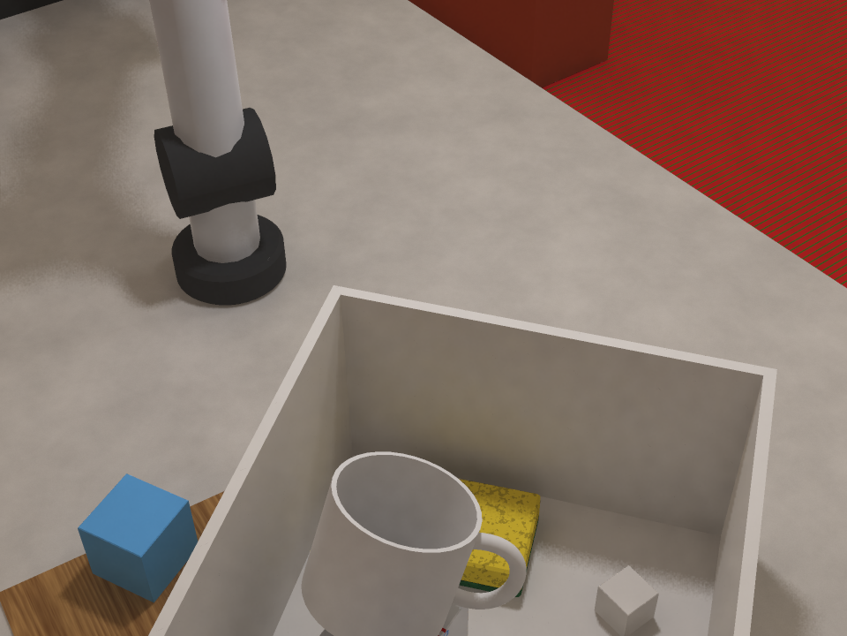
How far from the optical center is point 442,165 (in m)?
1.214

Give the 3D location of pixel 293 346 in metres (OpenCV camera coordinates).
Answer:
(-0.112, 0.025, 1.019)

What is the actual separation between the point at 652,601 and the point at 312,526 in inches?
9.60

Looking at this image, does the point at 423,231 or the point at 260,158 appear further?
the point at 423,231

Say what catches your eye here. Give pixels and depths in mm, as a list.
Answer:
- block (138,537): 803 mm

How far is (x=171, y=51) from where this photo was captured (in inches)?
36.00

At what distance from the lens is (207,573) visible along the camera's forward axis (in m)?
0.659

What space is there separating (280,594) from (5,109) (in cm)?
74.4

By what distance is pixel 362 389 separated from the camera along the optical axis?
2.848 ft

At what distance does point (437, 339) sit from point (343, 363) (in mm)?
79

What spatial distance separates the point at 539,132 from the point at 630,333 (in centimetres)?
31.6

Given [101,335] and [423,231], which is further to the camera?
[423,231]

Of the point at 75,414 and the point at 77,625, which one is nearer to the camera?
the point at 77,625

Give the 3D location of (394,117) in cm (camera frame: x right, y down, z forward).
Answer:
(-3.1, -21.7, 128.0)

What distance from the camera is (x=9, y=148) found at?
124.3 centimetres

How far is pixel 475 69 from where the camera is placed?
4.437 ft

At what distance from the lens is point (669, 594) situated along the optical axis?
2.708 feet

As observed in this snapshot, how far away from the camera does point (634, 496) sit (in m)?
0.860
